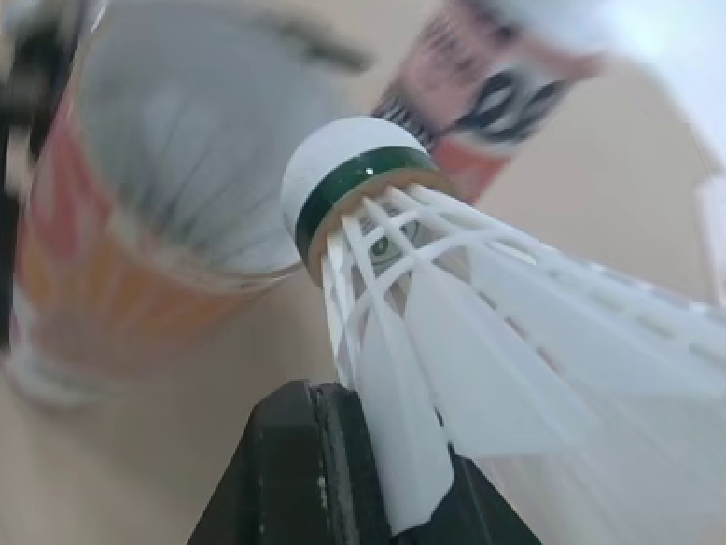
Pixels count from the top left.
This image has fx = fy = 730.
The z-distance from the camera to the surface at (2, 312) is 21 cm.
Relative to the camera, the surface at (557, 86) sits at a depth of 33 cm.
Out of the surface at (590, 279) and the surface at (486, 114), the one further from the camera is the surface at (486, 114).
